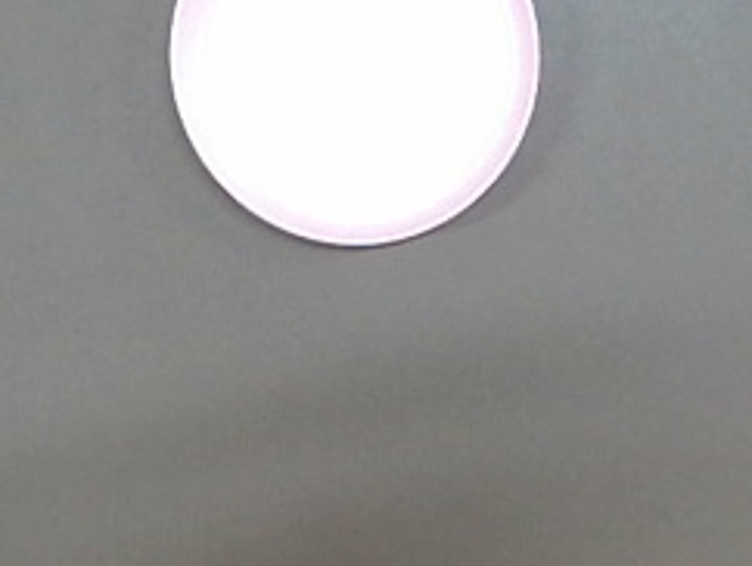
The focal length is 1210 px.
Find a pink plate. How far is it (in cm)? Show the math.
Location: (355, 29)
Edges: (172, 55), (536, 55)
Apparent size = 536 - 172 = 364 px
Real size ≈ 19.4 cm
Distance = focal length · real size / apparent size = 1210 · 19.4 / 364 = 64.5 cm
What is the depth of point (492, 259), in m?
0.685
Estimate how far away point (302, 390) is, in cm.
70.2
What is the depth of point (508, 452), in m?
0.706
